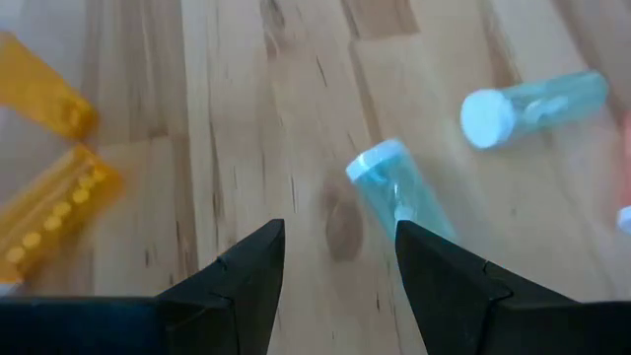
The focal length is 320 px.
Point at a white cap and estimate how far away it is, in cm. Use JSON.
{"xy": [487, 113], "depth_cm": 14.7}
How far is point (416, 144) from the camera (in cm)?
16.3
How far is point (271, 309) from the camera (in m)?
0.085
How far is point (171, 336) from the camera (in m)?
0.035
